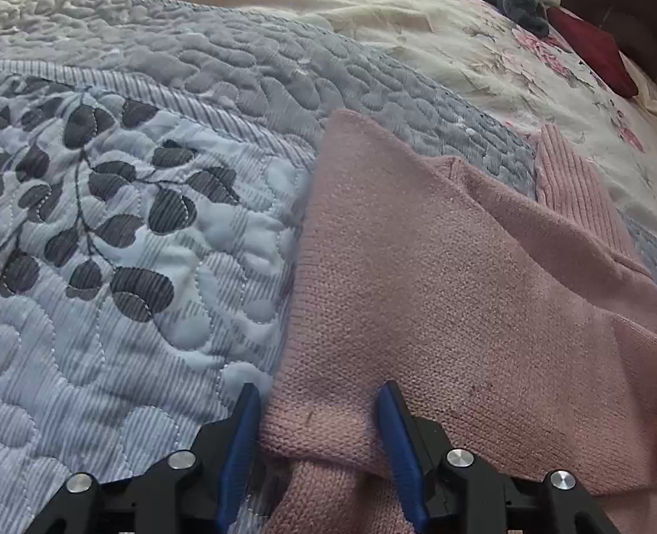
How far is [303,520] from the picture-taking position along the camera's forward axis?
0.086 meters

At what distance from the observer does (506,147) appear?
271 millimetres

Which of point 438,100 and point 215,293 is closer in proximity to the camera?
point 215,293

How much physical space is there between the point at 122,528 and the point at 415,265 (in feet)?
0.455

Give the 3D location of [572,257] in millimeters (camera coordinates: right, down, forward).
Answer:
(168, -11, 205)

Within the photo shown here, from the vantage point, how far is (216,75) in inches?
7.16

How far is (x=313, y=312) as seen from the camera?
0.127 m

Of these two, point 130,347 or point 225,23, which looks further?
point 225,23

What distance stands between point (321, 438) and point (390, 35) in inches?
14.58

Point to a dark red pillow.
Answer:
[592, 50]

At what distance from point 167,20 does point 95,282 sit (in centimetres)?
23.8

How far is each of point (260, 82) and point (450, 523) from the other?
0.733 ft

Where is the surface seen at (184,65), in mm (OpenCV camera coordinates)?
(-84, -123, 178)

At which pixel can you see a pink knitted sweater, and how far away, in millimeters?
(464,300), 148 millimeters

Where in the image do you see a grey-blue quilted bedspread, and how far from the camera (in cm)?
(86, 254), 11.4 cm

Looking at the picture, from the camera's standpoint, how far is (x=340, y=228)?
14.3 centimetres

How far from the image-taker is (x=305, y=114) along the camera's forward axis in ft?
0.649

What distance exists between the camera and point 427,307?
139 millimetres

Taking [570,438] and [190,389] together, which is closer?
[190,389]

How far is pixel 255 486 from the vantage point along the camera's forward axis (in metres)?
0.096
